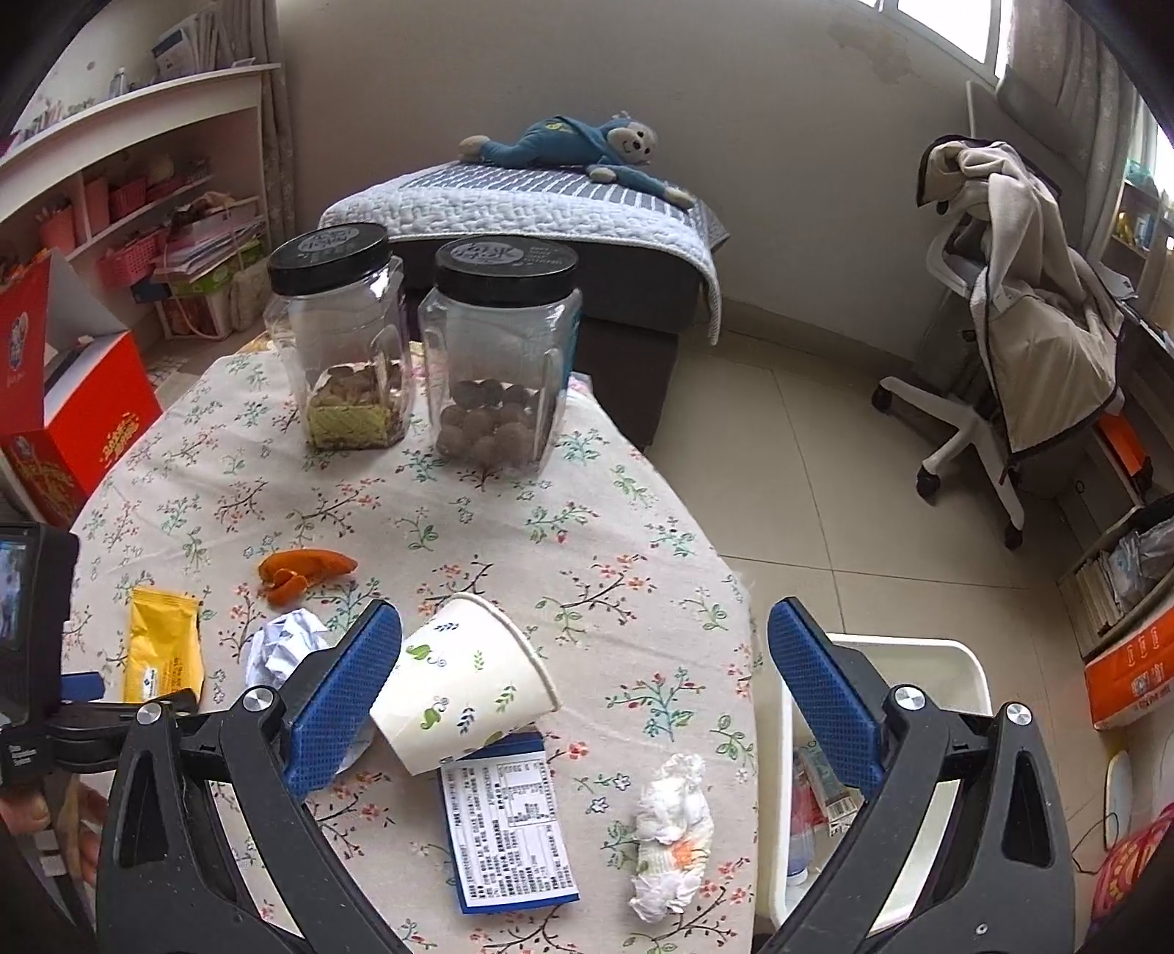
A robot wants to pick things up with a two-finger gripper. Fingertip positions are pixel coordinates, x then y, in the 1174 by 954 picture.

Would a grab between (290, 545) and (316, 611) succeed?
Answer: Yes

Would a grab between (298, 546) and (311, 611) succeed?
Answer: Yes

